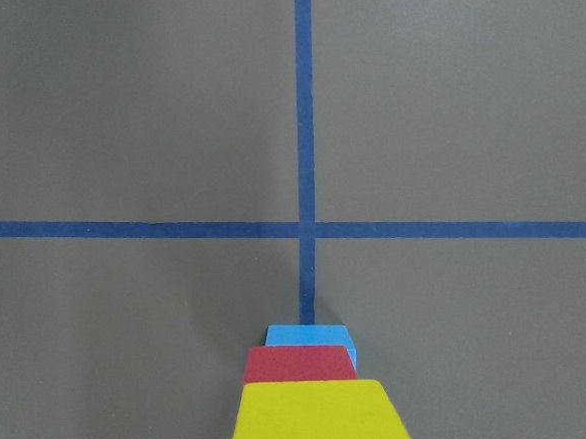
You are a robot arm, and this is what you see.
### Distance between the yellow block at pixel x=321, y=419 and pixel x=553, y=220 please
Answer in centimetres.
21.9 cm

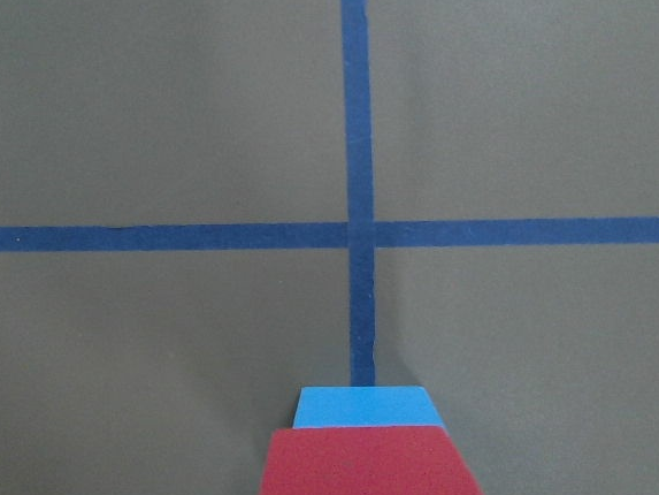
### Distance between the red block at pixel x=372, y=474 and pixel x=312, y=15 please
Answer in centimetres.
16.3 cm

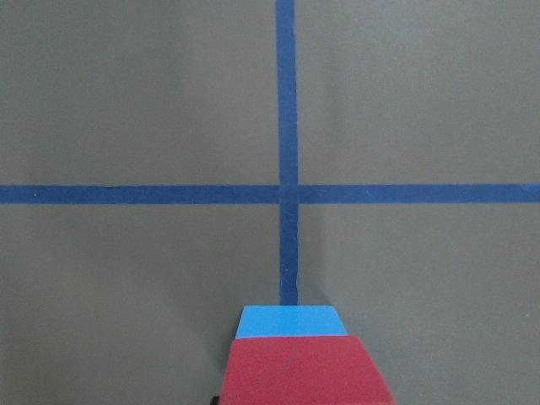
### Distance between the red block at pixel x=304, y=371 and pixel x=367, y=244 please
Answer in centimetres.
9.2 cm

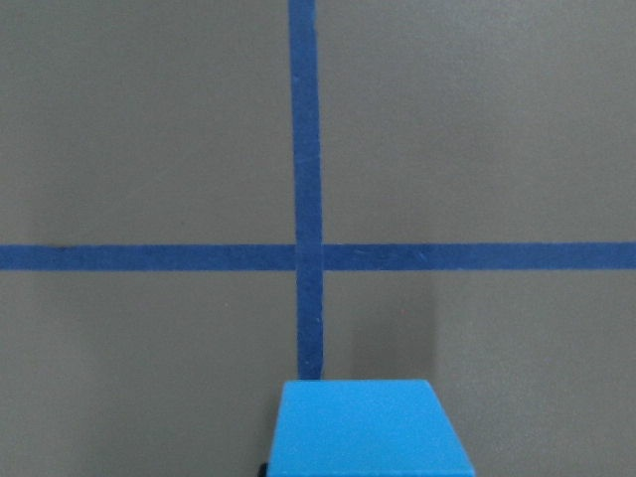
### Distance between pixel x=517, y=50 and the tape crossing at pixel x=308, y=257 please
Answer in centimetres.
10.6 cm

